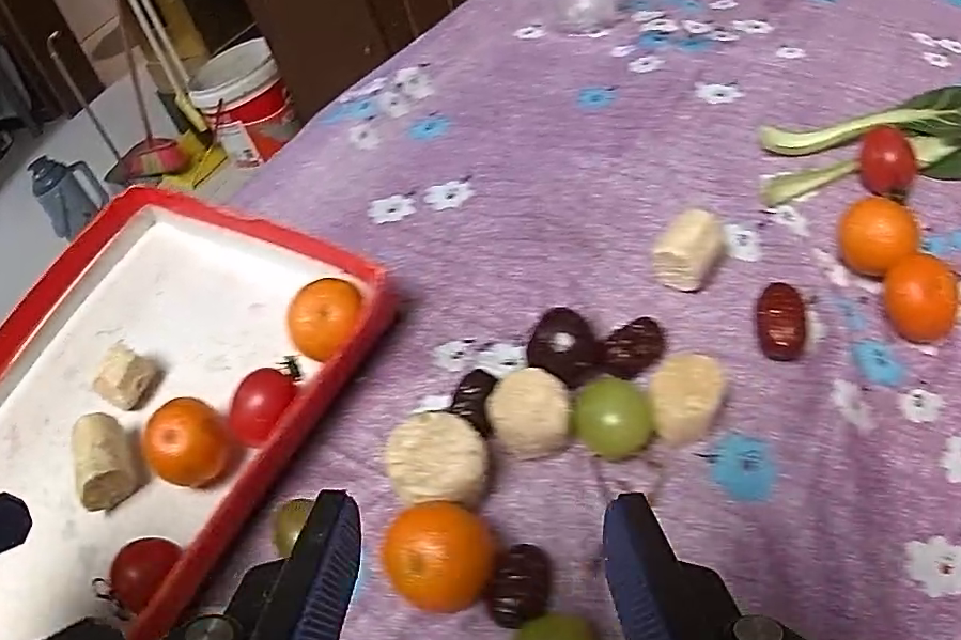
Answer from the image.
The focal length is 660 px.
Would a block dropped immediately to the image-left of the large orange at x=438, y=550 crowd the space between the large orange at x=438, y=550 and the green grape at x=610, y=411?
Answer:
No.
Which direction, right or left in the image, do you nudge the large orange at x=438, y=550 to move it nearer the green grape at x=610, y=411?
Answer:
Right.
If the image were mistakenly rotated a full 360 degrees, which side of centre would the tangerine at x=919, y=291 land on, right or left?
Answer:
Right.
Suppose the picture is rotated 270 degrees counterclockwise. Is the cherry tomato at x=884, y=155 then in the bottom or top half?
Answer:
Bottom.
